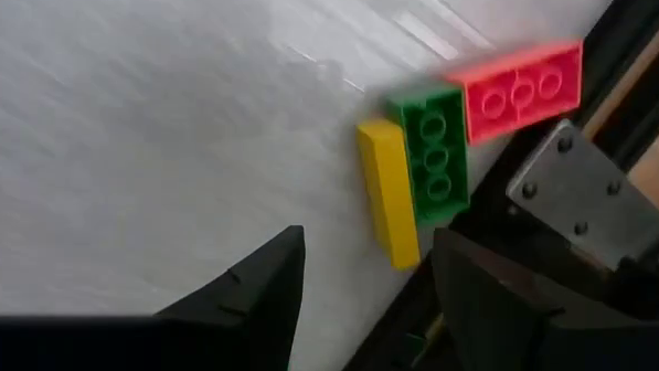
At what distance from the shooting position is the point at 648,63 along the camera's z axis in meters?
0.21

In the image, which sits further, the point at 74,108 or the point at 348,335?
the point at 348,335

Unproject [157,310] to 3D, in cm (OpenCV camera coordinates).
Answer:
(-9.4, 6.9, 19.6)

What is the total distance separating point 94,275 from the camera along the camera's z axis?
0.18 m

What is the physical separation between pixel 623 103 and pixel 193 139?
25.1 centimetres

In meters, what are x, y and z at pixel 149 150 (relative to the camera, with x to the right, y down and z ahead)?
(-0.083, -0.016, 0.164)

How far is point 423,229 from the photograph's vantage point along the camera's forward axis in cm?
21.7

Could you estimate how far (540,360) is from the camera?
61 mm

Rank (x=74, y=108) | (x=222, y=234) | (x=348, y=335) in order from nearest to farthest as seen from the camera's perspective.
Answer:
(x=74, y=108)
(x=222, y=234)
(x=348, y=335)

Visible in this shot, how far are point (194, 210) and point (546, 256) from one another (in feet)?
0.57

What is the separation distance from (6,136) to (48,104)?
0.073 feet

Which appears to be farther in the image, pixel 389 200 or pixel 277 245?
pixel 389 200

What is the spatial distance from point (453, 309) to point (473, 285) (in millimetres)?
17

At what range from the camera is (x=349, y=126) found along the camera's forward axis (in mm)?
181

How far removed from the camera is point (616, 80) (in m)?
0.19

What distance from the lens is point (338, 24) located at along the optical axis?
162mm

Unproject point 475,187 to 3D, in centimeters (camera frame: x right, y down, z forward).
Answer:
(8.9, 0.1, 21.4)

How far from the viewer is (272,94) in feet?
0.55

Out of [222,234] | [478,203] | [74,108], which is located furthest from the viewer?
[478,203]

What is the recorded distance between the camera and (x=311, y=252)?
205 mm

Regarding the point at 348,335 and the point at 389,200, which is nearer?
the point at 389,200

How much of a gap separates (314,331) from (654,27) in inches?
10.30

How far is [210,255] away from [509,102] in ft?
0.57
